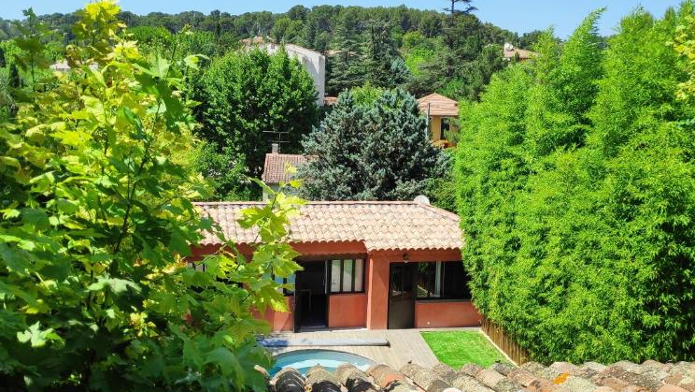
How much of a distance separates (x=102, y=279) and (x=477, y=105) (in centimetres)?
1688

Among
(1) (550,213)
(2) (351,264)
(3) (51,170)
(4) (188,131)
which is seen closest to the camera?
(3) (51,170)

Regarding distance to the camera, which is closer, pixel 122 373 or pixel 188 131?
pixel 122 373

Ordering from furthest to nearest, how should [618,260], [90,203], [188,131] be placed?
[618,260] > [188,131] > [90,203]

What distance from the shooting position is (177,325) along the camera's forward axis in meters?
2.78

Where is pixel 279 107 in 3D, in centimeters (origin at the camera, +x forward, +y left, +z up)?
(3294, 378, 496)

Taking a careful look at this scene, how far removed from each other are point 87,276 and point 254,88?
103 ft

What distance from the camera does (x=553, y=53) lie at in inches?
530

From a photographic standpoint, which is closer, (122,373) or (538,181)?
(122,373)

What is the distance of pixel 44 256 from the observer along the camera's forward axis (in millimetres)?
2067

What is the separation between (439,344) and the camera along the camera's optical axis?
616 inches

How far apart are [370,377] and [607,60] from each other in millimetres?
7982

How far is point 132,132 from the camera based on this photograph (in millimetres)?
2650

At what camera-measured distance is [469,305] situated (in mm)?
17234

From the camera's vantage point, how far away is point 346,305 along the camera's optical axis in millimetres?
16632

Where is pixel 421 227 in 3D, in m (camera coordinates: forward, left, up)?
(17.04, -2.14, -0.91)

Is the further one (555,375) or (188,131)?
(555,375)

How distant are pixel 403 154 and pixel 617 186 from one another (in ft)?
44.2

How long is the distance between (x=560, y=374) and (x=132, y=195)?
4.93 metres

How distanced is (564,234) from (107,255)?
957 centimetres

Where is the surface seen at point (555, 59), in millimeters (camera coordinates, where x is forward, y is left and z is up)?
(13352, -4695, 3083)

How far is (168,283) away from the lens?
8.72 feet

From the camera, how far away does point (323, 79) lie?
167 ft
